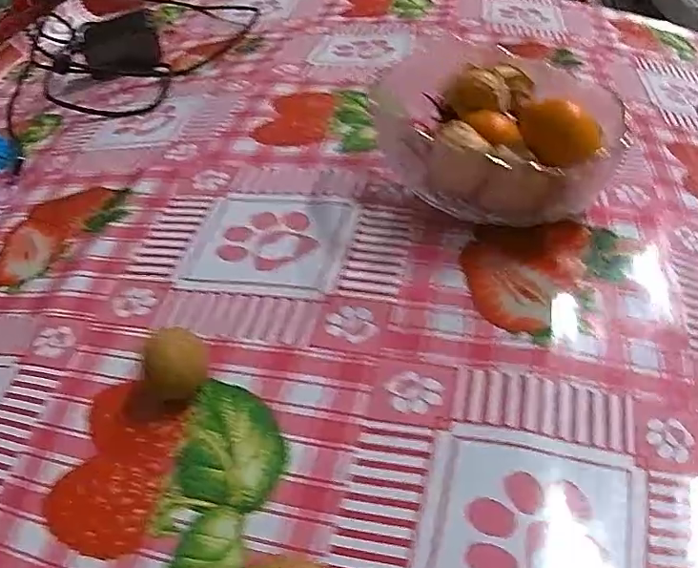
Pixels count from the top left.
Along the camera's viewing axis, the spot at (533,68) is 0.300 m out.
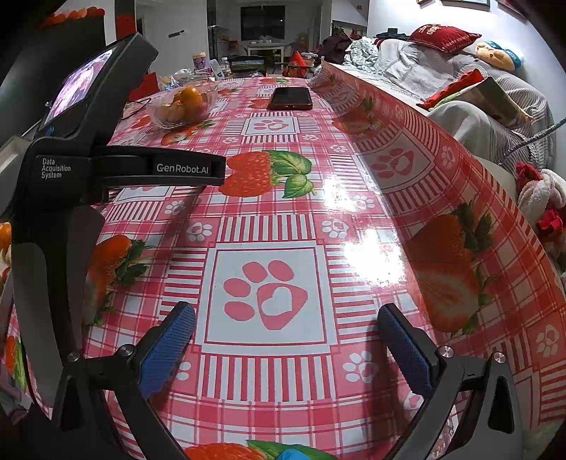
Along the camera's viewing axis, the spot at (300,65) is 1.773 m out.
